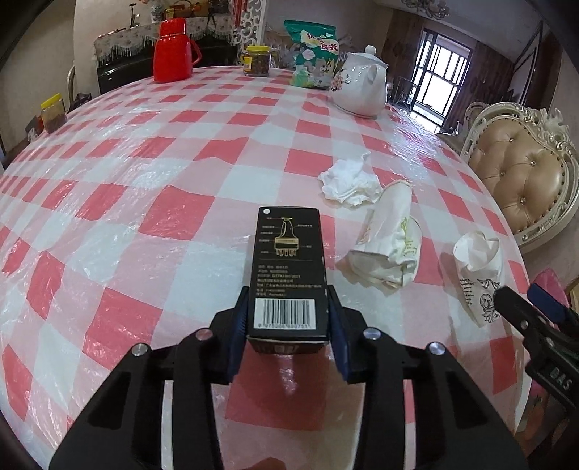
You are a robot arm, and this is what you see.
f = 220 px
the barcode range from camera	10 centimeters
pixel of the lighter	no lighter in view
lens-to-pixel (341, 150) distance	29 centimeters
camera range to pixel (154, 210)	18 centimeters
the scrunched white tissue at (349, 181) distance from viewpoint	20 centimeters
